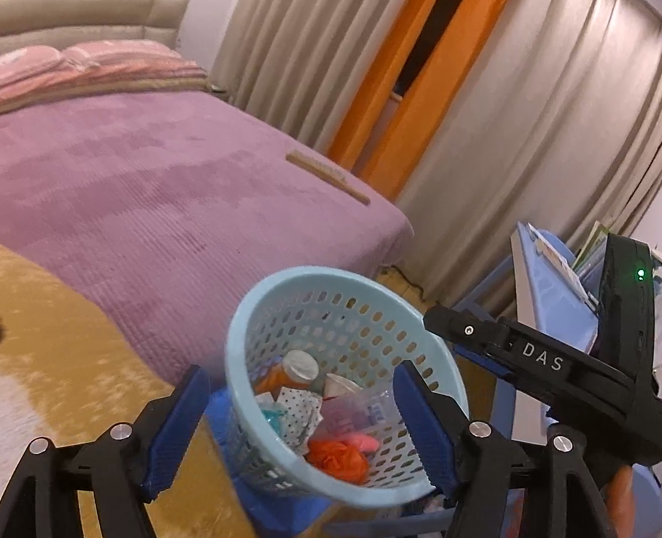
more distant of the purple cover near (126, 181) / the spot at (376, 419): The purple cover near (126, 181).
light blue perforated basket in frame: Yes.
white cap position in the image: (298, 366)
